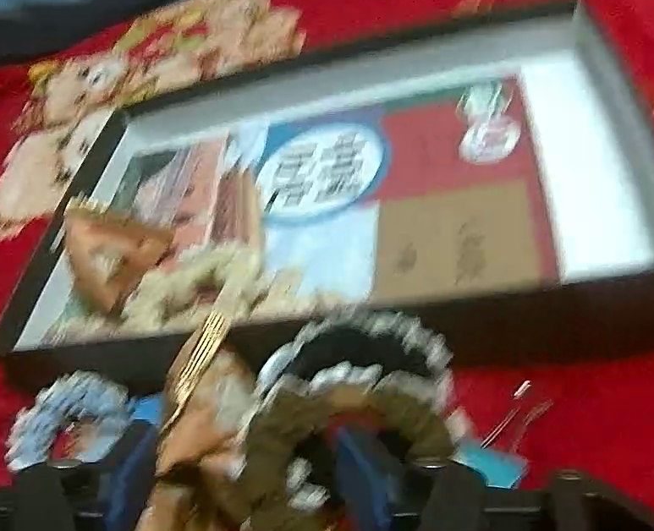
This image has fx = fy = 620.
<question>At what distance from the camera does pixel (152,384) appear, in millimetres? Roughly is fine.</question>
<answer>273 millimeters from the camera.</answer>
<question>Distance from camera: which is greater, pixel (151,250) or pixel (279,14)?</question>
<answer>Pixel (279,14), it's more distant.</answer>
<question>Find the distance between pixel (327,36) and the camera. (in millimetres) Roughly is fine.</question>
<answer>Maybe 480 millimeters.</answer>
